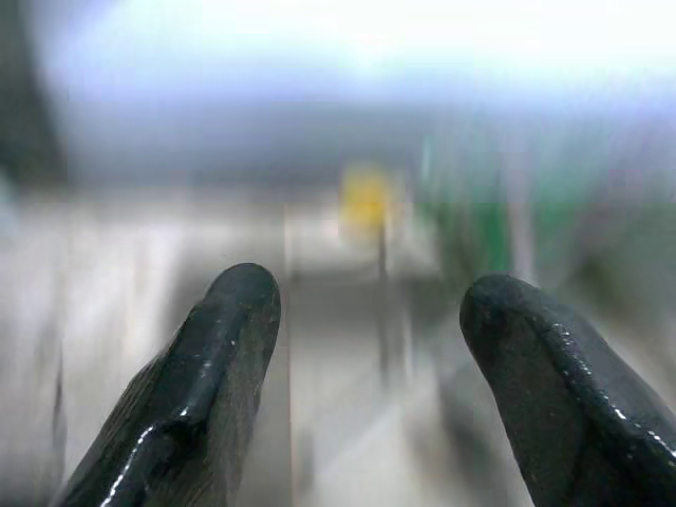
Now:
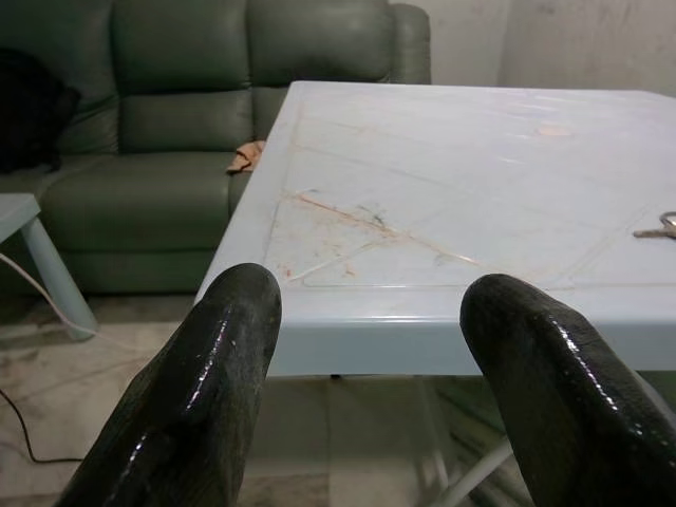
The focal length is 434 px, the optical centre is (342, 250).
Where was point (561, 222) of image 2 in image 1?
out of view
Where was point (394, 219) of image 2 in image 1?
out of view
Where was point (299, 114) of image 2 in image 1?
out of view
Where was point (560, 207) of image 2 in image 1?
out of view
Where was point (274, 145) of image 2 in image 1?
out of view
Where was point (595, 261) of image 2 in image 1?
out of view
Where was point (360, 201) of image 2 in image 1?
out of view
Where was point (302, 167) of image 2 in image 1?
out of view
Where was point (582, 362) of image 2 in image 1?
on the gripper
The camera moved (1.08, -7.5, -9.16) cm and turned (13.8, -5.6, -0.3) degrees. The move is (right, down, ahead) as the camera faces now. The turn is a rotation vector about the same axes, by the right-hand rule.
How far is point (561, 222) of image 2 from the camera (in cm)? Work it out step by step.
Match in image 1: out of view, so can't triangulate
Depth by eye ≈ 35.2 cm
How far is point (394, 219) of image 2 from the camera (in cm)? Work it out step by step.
Match in image 1: out of view, so can't triangulate
Depth by eye ≈ 35.1 cm
